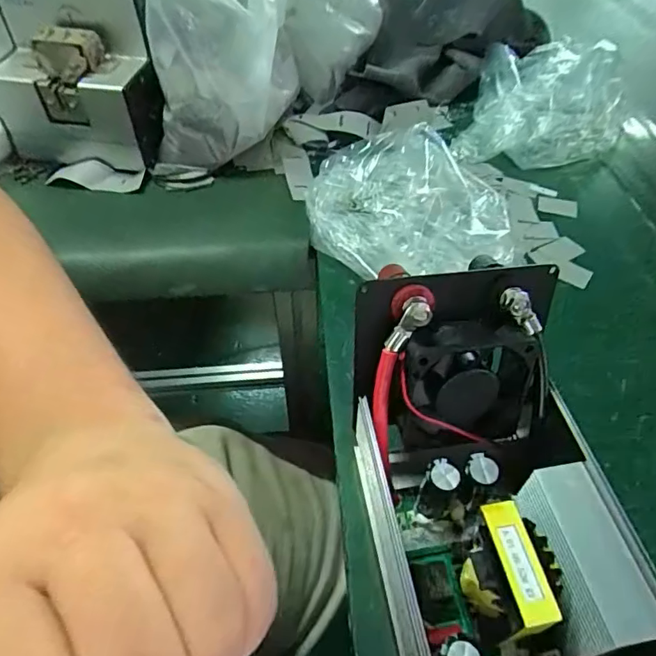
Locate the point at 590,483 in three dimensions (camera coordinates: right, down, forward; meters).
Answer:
(0.112, 0.066, 0.219)

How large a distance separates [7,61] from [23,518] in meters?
0.443

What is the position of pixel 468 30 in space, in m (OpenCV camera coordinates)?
(0.158, -0.335, 0.576)

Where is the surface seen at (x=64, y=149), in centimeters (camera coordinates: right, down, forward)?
(-23.5, -15.9, 45.8)

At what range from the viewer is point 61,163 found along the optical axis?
465 millimetres

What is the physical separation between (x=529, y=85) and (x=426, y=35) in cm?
16.4

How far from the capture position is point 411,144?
1.371 ft

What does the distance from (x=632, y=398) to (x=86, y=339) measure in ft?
1.032

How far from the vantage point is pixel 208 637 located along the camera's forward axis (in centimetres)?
12.1

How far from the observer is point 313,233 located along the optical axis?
1.331 feet

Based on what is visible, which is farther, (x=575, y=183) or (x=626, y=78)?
(x=626, y=78)

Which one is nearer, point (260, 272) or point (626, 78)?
point (260, 272)

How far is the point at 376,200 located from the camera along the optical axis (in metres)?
0.437

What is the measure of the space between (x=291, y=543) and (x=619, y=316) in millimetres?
327

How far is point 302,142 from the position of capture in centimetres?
48.9

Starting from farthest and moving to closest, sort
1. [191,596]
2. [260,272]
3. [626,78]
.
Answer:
[626,78] > [260,272] > [191,596]

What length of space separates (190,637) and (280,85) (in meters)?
0.477

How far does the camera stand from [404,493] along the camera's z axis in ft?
0.891

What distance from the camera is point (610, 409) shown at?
31.3 cm

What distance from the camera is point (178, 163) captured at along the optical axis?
1.491ft

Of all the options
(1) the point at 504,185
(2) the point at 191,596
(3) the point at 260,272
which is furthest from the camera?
(1) the point at 504,185

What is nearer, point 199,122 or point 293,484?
point 199,122

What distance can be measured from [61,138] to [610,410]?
0.480 m
